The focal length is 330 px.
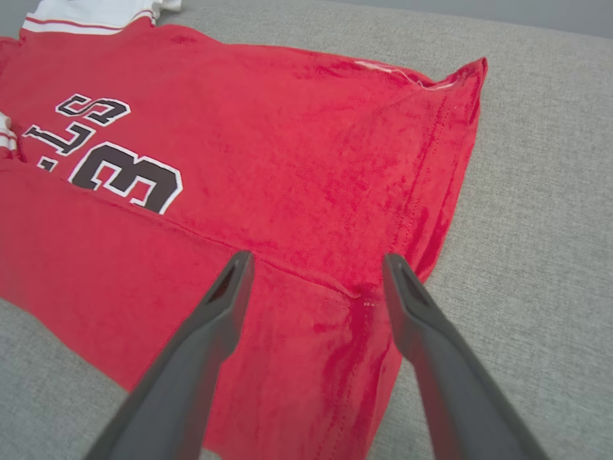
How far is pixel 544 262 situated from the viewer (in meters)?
0.16

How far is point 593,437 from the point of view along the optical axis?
0.414 ft

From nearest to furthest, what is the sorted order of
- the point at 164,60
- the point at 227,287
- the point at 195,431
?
the point at 195,431 → the point at 227,287 → the point at 164,60

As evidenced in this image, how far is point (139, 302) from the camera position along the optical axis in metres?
0.17

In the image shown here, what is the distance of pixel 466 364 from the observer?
0.227 ft

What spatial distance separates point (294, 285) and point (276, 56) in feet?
0.60

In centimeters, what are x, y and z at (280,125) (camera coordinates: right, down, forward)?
(-1.7, -6.9, 21.3)

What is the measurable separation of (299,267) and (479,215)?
9.9cm

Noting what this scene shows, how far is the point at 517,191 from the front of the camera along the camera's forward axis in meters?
0.18

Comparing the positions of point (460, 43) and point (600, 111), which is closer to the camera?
point (600, 111)

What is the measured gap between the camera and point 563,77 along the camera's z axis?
22.0 cm

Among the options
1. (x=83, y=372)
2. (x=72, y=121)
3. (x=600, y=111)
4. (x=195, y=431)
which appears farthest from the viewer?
(x=72, y=121)

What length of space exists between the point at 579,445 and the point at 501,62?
236 millimetres

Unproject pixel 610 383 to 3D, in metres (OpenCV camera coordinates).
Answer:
(0.129, 0.065, 0.134)

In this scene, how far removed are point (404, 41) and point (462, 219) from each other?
0.541 feet

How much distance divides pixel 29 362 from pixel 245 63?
0.781 ft

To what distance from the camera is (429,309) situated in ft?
0.27

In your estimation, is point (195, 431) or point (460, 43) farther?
point (460, 43)

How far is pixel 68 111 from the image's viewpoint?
0.817 ft

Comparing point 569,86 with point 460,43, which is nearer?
point 569,86

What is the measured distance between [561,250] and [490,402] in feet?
0.45

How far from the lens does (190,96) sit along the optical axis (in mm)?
235

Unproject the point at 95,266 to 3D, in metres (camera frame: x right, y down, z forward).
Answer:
(-0.117, 0.020, 0.178)
